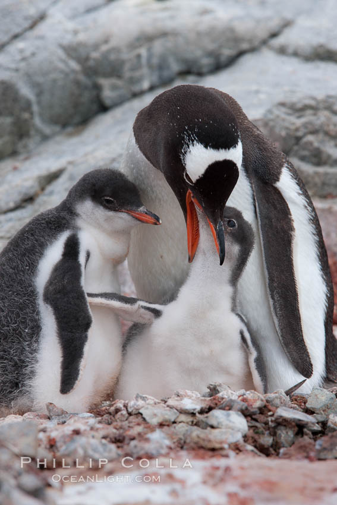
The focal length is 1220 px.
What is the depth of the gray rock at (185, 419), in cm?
412.9
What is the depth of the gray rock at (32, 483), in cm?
285.9
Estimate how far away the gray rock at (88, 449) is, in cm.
352.9
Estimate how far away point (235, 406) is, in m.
4.219
